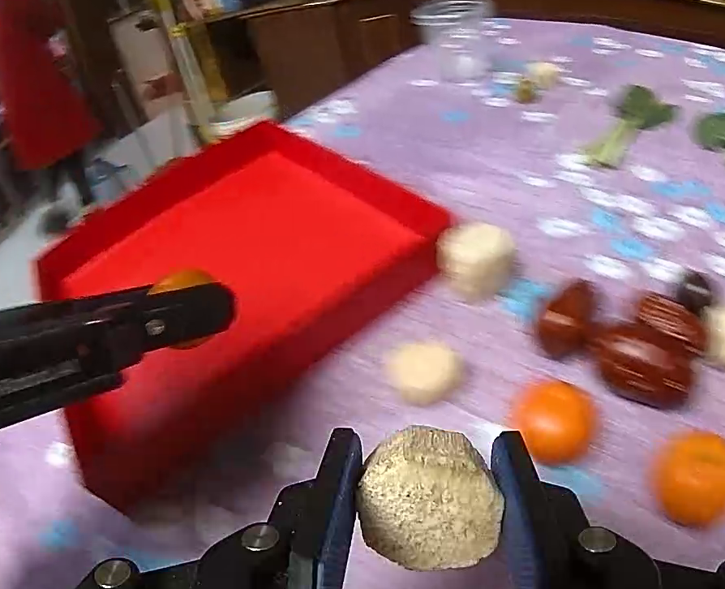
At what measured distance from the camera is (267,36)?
158.5cm

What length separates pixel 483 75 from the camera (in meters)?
0.50

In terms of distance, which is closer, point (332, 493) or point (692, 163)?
point (332, 493)

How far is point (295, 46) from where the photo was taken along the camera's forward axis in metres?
1.54

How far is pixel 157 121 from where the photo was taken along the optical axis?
3.26 m

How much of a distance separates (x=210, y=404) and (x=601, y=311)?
195 mm

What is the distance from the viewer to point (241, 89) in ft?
6.99

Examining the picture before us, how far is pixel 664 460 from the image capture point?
0.15 meters

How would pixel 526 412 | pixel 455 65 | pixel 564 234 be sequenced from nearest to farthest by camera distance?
pixel 526 412, pixel 564 234, pixel 455 65

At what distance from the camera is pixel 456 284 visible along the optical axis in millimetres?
256

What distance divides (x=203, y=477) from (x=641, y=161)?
0.35 m

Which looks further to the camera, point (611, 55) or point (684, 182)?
point (611, 55)

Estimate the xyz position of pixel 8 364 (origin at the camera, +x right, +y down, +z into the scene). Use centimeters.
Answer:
(-8.6, 1.5, 9.7)

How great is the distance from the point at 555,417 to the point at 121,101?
393.2 cm

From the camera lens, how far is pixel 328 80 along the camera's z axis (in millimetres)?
1582

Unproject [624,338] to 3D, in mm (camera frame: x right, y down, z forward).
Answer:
(109, 18, 187)

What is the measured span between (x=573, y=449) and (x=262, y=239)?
9.65 inches
